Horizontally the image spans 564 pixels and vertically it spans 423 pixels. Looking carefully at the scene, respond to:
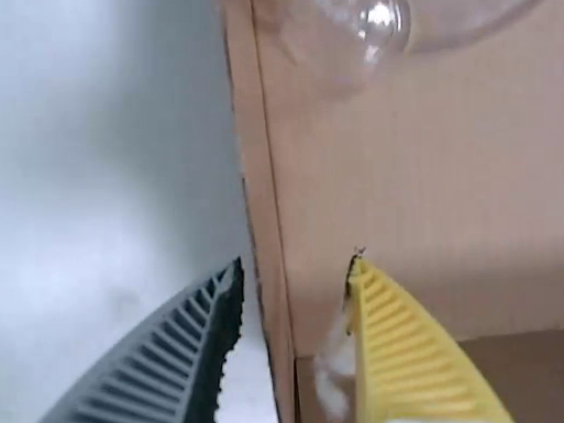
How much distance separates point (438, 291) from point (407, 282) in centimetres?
1.1

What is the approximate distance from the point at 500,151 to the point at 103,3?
13.3cm

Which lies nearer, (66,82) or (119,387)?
(119,387)

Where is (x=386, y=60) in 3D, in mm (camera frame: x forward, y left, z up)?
(156, -33, 48)

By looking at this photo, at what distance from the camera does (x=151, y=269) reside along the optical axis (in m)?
0.16

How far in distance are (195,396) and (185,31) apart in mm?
107

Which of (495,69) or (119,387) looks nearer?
(119,387)

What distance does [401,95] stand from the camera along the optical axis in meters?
0.16

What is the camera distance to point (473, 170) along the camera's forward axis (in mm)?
163

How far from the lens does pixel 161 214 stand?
160 millimetres

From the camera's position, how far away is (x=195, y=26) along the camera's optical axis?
0.15 m

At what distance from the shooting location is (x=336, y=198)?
6.42 inches

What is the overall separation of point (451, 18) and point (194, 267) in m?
0.11

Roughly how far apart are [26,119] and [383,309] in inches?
4.81

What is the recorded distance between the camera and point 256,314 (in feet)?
0.55

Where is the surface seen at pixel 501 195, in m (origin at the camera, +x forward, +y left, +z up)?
(0.164, -0.072, 0.005)

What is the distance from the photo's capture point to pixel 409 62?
0.16 meters

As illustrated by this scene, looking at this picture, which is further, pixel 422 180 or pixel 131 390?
pixel 422 180

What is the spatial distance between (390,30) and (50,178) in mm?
117

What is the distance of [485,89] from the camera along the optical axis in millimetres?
159

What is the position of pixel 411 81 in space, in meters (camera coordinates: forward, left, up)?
(0.158, -0.041, 0.041)
